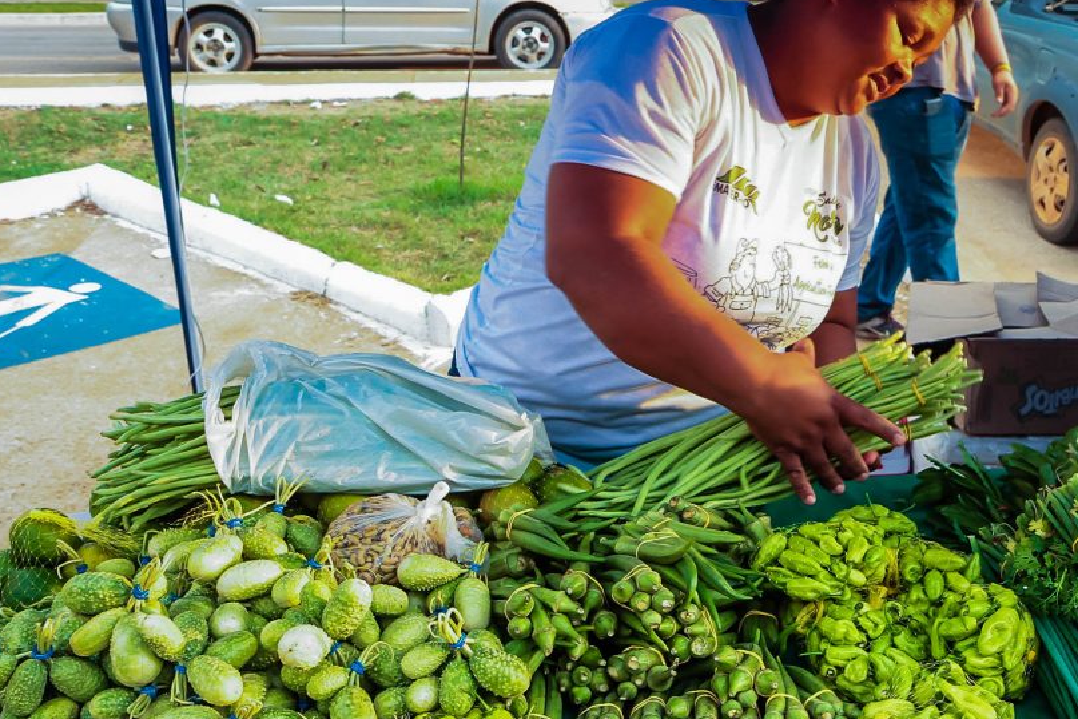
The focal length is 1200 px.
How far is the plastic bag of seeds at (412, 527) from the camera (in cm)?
169.6
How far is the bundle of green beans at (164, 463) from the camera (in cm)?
189.1
